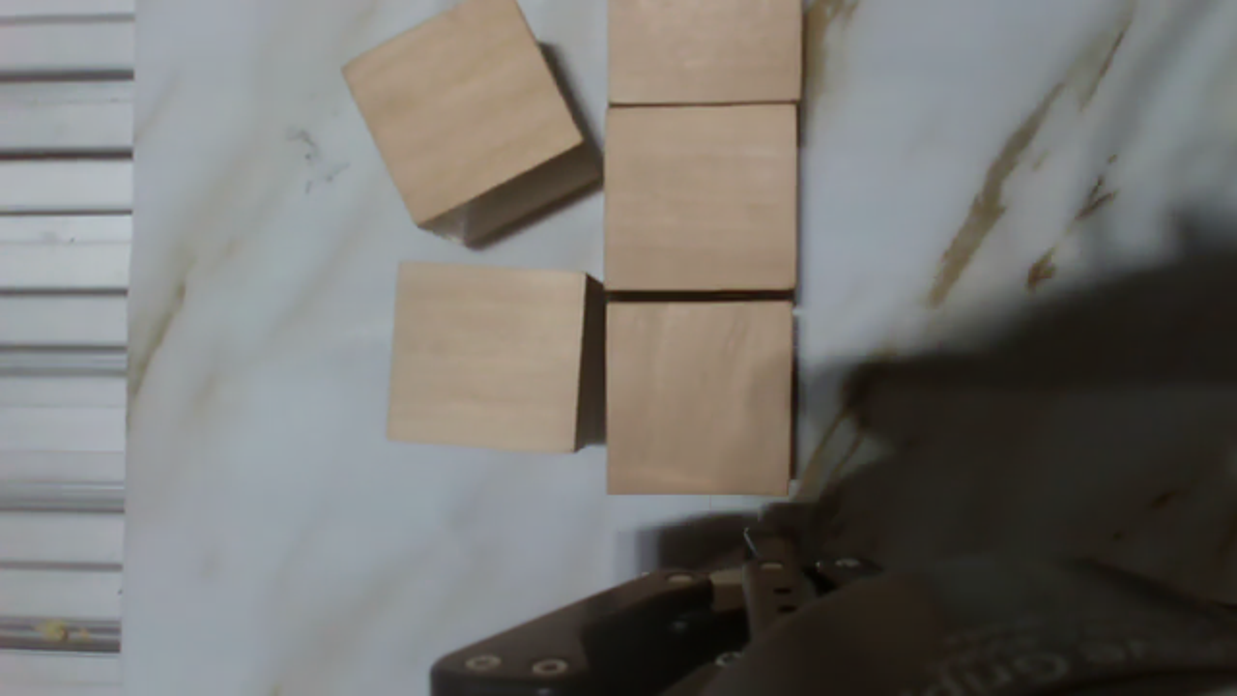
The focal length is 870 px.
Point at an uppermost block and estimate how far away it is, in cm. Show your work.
Pixel: (702, 51)
Endpoints: (611, 52), (801, 52)
Apparent size = 801 − 611 = 190 px
Physical size ≈ 4.8 cm
Depth = focal length × physical size / apparent size = 870 × 4.8 / 190 = 22.0 cm
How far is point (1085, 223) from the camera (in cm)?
26.2
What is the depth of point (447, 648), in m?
0.274
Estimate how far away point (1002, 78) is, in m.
0.266
